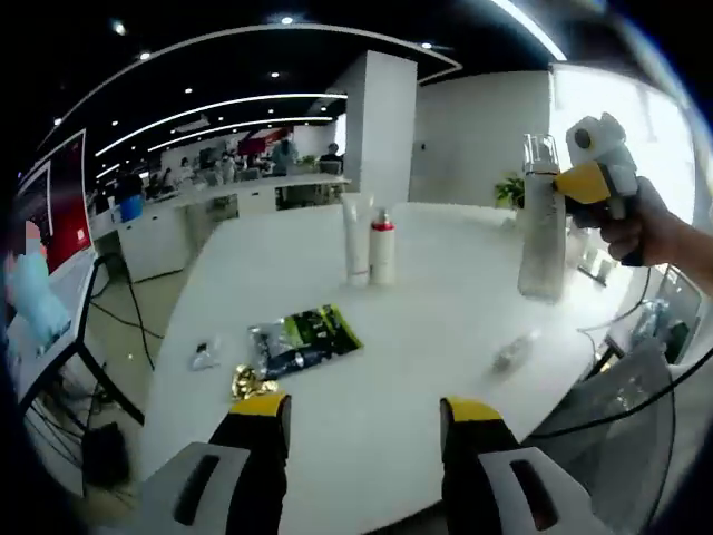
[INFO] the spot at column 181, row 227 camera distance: 1.95 metres
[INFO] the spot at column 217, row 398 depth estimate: 0.24 metres
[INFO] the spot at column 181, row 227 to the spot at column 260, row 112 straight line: 3.93 metres
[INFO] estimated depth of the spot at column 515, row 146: 1.87 metres
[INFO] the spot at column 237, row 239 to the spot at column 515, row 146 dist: 2.78 metres
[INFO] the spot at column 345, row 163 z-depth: 2.74 metres
